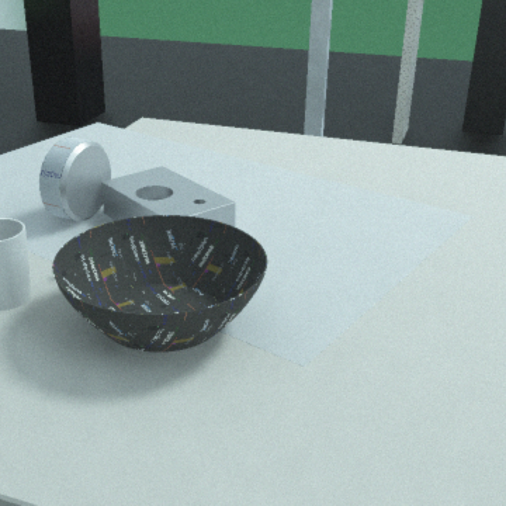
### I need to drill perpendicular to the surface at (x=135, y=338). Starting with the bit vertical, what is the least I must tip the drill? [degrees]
55°

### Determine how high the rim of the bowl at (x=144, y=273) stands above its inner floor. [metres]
0.053 m

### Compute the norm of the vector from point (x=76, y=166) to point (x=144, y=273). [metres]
0.157 m

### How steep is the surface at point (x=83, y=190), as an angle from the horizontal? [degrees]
90°

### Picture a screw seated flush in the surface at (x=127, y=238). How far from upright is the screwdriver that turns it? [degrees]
63°

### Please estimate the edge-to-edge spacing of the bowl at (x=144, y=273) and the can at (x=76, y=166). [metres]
0.110 m

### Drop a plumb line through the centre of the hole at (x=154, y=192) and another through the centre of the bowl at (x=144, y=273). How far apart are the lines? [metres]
0.183 m

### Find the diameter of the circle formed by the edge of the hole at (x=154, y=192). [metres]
0.039 m

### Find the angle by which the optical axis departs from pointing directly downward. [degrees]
63°

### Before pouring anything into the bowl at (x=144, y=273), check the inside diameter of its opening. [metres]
0.168 m

